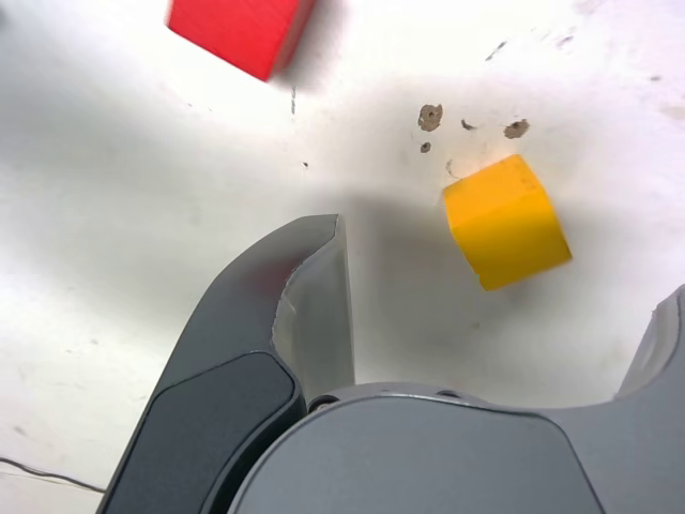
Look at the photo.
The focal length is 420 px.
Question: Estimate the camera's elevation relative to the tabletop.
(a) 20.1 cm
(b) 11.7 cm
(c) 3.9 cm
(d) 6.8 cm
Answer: a

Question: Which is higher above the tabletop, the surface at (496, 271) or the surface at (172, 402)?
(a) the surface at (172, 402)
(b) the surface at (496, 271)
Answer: a

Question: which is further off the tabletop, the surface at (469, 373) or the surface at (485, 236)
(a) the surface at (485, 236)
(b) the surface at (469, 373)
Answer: a

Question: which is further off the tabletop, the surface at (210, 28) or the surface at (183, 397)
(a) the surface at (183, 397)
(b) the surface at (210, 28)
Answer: a

